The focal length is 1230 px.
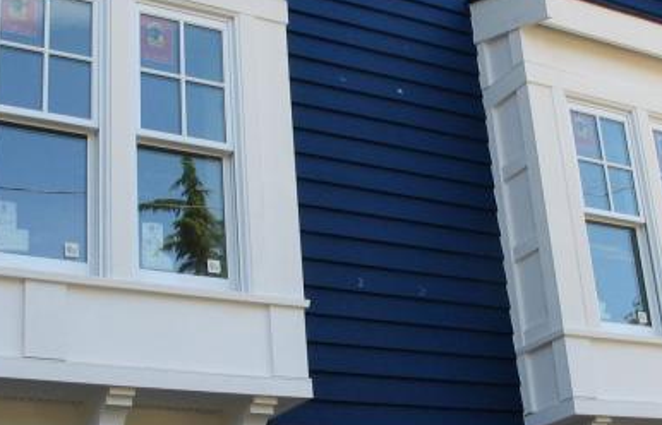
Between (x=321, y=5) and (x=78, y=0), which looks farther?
(x=321, y=5)

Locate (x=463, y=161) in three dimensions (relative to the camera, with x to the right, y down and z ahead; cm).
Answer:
(89, -34, 819)

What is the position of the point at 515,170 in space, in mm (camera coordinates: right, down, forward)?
(1226, -280, 8143)

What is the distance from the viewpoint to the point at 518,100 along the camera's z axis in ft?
27.0

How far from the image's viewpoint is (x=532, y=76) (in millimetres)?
8235

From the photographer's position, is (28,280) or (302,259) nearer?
(28,280)

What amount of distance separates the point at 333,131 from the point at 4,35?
2113 mm

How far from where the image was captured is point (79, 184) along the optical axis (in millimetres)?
6495

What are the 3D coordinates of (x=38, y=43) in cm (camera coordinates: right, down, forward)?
(-154, -89, 664)

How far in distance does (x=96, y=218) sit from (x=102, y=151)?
0.37 m

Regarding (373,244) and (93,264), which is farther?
(373,244)

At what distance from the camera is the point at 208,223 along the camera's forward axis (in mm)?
6824

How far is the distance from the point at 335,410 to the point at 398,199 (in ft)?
4.95

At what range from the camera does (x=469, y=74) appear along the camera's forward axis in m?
8.53

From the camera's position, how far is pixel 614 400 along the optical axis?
24.4 ft

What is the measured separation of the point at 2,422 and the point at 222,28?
2.65 metres

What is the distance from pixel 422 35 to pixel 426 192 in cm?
121

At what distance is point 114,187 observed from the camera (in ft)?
21.2

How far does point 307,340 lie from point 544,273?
166 cm

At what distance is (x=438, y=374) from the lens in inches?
291

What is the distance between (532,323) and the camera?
775 centimetres
